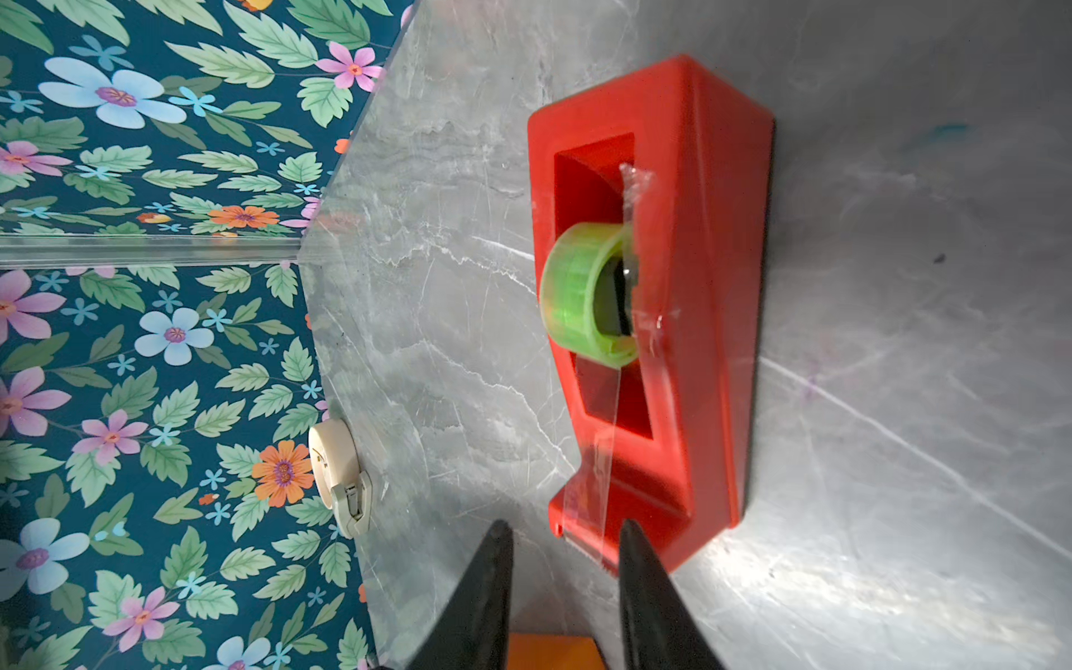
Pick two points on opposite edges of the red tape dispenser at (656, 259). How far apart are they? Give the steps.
True span: about 14.2 cm
Edges: (648, 68), (671, 570)
Span in pixels = sqrt((671 - 648)^2 + (570 - 68)^2) = 503 px
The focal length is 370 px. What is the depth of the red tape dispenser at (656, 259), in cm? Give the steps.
Depth = focal length * true span / span in pixels = 370 * 14.2 / 503 = 10.4 cm
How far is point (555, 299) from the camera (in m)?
0.112
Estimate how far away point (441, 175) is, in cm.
30.2
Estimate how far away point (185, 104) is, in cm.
37.9
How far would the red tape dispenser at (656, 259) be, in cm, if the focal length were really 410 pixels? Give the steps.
Depth = focal length * true span / span in pixels = 410 * 14.2 / 503 = 11.6 cm
